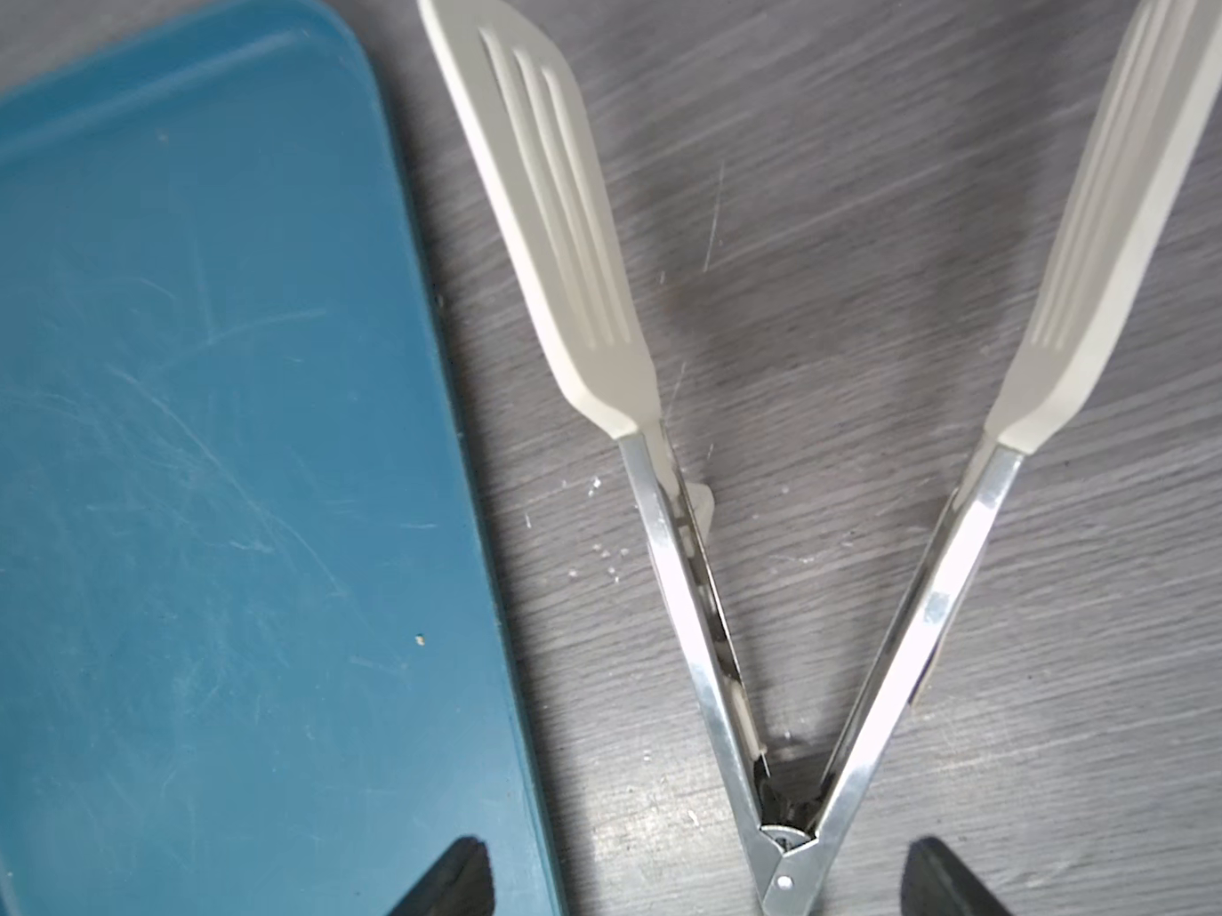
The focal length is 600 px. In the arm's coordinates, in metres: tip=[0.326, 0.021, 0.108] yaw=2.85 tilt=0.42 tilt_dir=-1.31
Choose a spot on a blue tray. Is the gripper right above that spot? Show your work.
Blue tray: pixel (201, 672)
Where the gripper would land: (763, 662)
Error right in the picture ≈ -0.203 m
Error up in the picture ≈ -0.013 m
Picture right, in the arm's axes = (cos(yaw), sin(yaw)) = (cos(2.85), sin(2.85)) = (-0.958, 0.287)
Picture up, in the arm's axes = (-sin(yaw), cos(yaw)) = (-0.287, -0.958)
Move = error right × picture right + error up × picture up = -0.203 × (-0.958, 0.287) + (-0.013) × (-0.287, -0.958) = (0.198, -0.046) m
New position = tip + move = (0.326, 0.021) + (0.198, -0.046) = (0.524, -0.025) m
Distance to move = √(0.198² + (-0.046)²) = 0.203 m
Lined up (within 0.02 m)? 0.203 ≥ 0.02, so no
